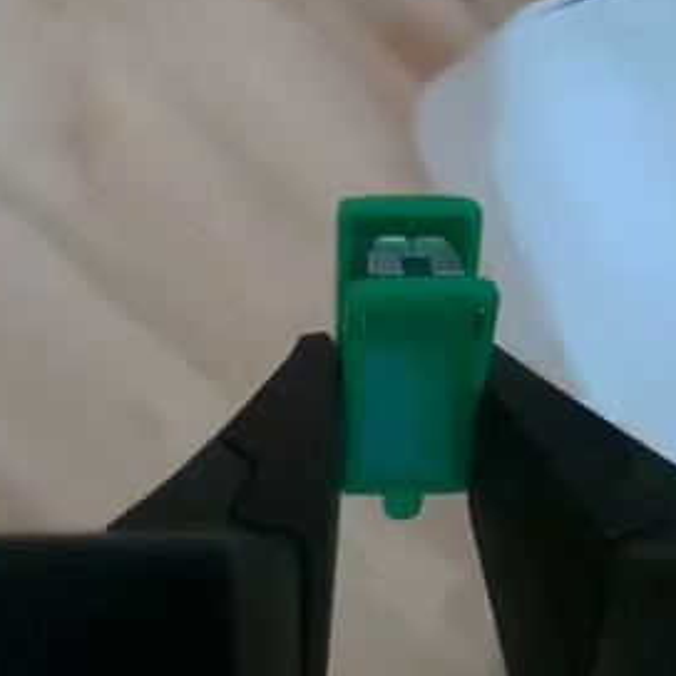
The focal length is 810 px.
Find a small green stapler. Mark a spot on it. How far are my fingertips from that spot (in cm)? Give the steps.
Where the fingertips would meet: pixel (405, 370), depth ≈ 10.9 cm
Small green stapler: pixel (408, 361), depth ≈ 9.2 cm
Forward = object depth - fingertip depth = 9.2 - 10.9 = -1.7 cm
Right of the fingertips ≈ -0.1 cm
Down from the fingertips ≈ -0.4 cm
Total distance = √(forward² + right² + down²) = √((-1.7)² + (-0.1)² + (-0.4)²) = 1.7 cm
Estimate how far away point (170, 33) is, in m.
0.312
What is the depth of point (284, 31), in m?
0.330
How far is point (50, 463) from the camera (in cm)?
28.6
